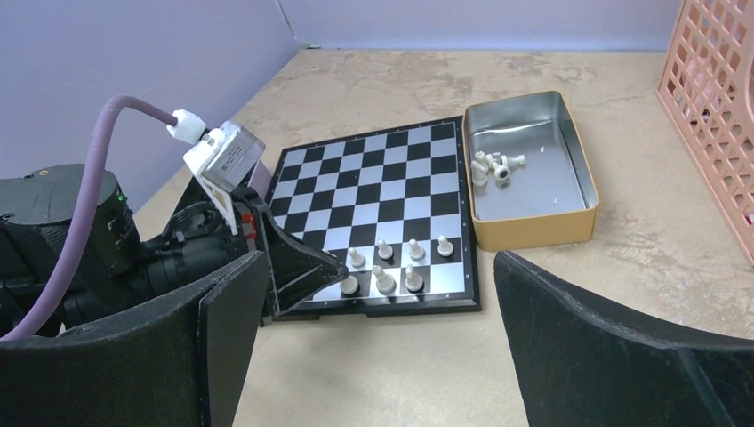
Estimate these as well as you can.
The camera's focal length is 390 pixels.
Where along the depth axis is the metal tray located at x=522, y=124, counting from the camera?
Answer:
0.497 m
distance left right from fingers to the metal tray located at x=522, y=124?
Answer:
right by 0.180 m
